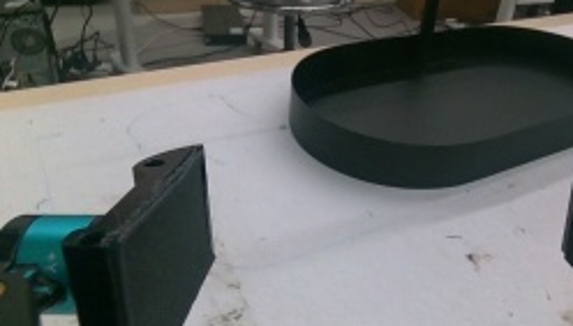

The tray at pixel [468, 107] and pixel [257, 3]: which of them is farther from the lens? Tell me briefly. Pixel [257, 3], by depth.
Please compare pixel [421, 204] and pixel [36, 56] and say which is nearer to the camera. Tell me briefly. Pixel [421, 204] is the nearer one.
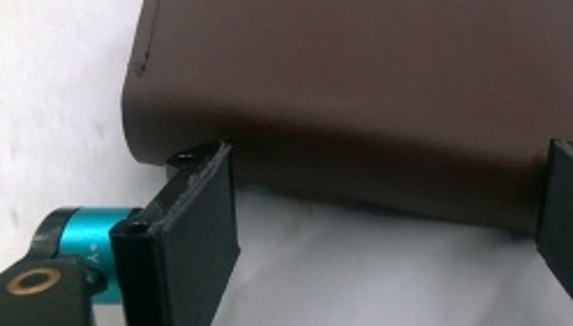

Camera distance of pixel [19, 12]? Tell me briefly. Pixel [19, 12] sits about 0.16 m away.
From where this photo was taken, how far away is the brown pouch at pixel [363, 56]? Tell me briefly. It's roughly 0.10 m from the lens.
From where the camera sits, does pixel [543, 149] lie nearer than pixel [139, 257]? nope
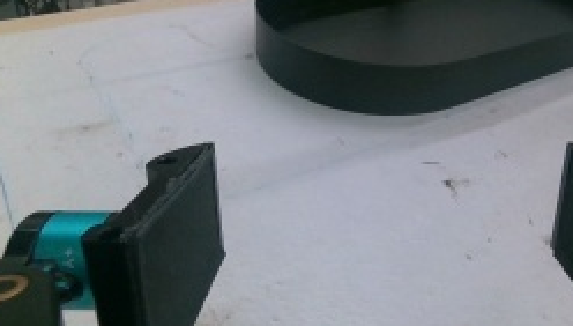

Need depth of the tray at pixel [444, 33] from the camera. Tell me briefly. Estimated at 0.36 m.
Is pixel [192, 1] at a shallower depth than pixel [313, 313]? nope
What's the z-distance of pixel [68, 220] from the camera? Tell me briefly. Approximately 0.08 m.
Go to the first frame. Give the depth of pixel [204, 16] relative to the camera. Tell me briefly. About 2.32 m from the camera.
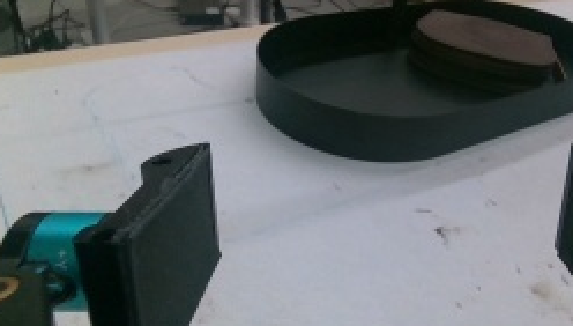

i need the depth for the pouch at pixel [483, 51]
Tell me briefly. The pouch at pixel [483, 51] sits about 0.35 m away.
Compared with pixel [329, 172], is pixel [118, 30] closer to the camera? nope
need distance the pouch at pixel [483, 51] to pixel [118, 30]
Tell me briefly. Close to 1.92 m.
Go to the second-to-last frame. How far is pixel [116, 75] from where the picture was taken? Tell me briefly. 0.31 m or so.
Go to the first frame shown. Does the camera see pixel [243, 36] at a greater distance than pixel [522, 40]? yep
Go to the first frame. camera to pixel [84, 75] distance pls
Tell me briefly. I'd say 1.91 m.
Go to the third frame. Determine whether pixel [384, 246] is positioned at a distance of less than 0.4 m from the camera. yep
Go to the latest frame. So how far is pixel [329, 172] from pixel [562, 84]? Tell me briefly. Best guess: 0.18 m.
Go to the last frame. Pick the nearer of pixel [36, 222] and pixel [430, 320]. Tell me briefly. Pixel [36, 222].
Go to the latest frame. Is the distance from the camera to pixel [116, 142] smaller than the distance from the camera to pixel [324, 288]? nope
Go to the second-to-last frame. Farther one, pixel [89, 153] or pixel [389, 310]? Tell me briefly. It's pixel [89, 153].
